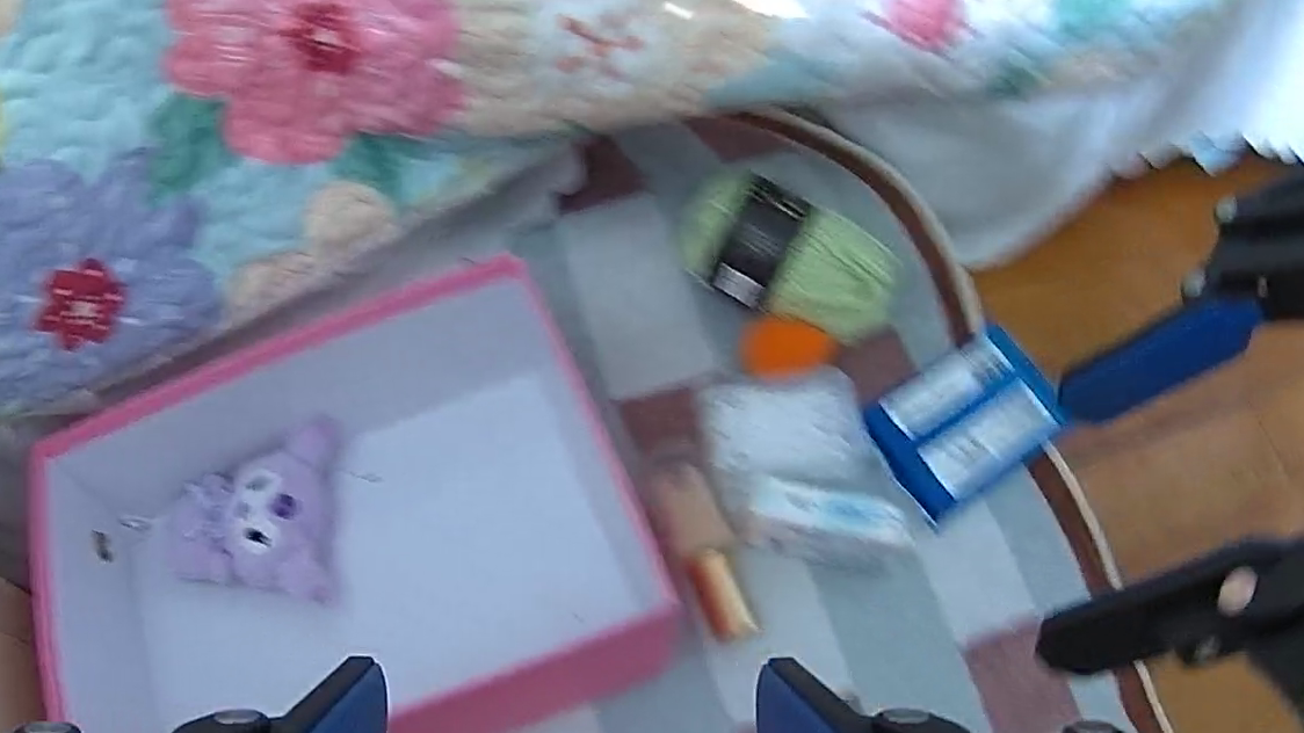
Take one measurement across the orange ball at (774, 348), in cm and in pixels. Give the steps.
Actual size ≈ 5.4 cm
Endpoints: (740, 343), (834, 357)
Size in pixels = √((834 - 740)² + (357 - 343)²) = 95 px
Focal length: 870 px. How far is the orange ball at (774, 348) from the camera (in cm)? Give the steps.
Distance from the camera = focal length × actual size / size in pixels = 870 × 5.4 / 95 = 49.5 cm
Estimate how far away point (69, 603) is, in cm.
37.8
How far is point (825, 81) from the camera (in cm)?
36.7
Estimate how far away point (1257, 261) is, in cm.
12.9
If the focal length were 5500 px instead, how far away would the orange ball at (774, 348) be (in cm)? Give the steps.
Distance from the camera = focal length × actual size / size in pixels = 5500 × 5.4 / 95 = 312.6 cm
